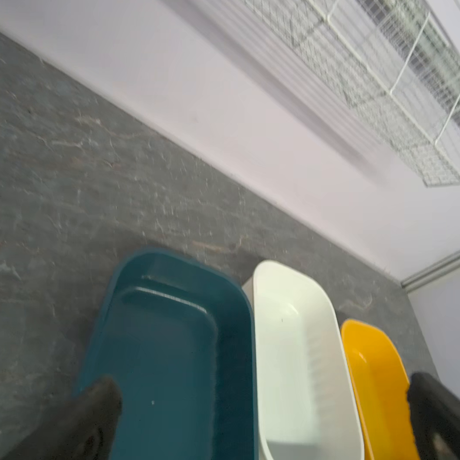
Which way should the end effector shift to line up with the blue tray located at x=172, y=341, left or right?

left

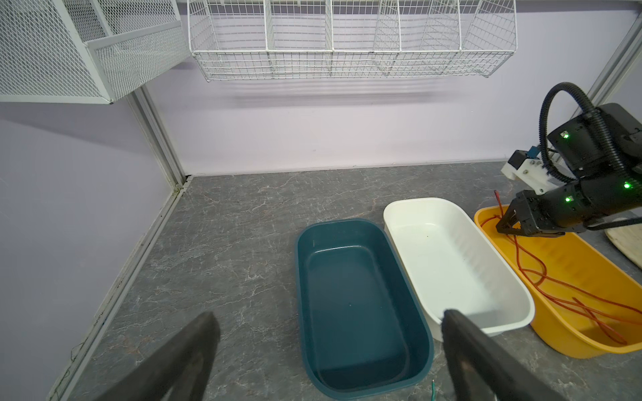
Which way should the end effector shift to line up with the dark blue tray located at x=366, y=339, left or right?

right

